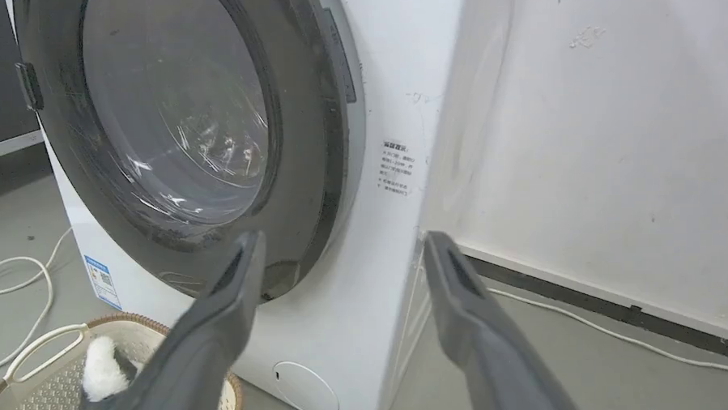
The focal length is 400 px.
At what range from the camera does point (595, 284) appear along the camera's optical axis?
88.1cm

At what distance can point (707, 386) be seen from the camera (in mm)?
763

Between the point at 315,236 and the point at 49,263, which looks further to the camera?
the point at 49,263

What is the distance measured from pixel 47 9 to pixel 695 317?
47.10 inches

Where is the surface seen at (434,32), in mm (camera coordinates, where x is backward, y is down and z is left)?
(-299, -126, -51)

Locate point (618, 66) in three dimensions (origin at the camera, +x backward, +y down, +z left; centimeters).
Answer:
(-71.0, -23.6, -43.3)

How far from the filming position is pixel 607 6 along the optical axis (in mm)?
680

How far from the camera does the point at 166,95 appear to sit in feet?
1.661

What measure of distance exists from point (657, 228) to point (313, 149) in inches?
29.88

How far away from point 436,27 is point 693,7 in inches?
23.43

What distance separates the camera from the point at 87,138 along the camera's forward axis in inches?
20.05

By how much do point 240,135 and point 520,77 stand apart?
55.6cm

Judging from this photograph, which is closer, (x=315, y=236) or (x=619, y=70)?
(x=315, y=236)

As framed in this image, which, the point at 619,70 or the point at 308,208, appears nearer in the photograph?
the point at 308,208

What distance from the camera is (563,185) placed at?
2.708ft

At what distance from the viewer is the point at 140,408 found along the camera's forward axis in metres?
0.060

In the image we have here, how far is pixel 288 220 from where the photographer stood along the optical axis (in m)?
0.382

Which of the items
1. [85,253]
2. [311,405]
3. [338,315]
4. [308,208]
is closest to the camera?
[308,208]

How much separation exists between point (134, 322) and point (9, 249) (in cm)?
62.4

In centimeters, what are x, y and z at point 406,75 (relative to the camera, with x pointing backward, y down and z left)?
(-32.0, -10.2, -3.3)

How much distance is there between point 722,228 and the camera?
0.745 metres

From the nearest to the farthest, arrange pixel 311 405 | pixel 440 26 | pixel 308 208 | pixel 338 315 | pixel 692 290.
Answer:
pixel 440 26, pixel 308 208, pixel 338 315, pixel 311 405, pixel 692 290

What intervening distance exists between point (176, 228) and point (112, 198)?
0.366 ft
